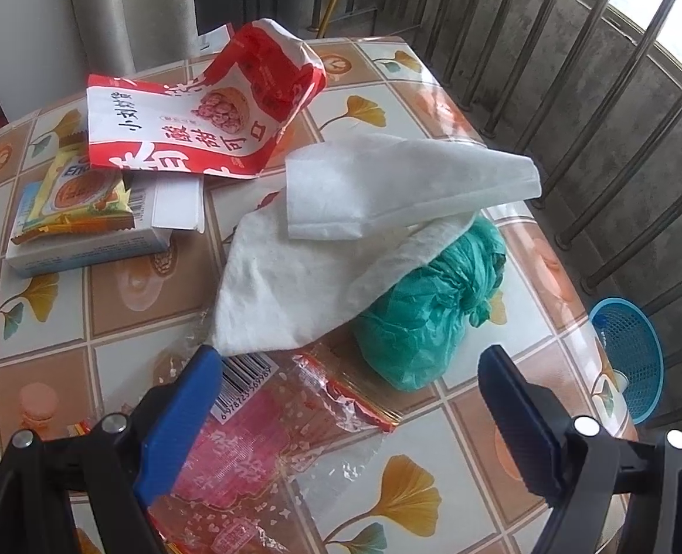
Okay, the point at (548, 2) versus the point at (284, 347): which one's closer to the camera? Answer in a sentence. Comparing the point at (548, 2) and the point at (284, 347), the smaller distance from the camera belongs to the point at (284, 347).
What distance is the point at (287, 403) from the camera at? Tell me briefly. The depth at the point at (287, 403) is 18.1 cm.
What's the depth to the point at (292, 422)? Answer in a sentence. The point at (292, 422) has a depth from the camera of 17.8 cm.
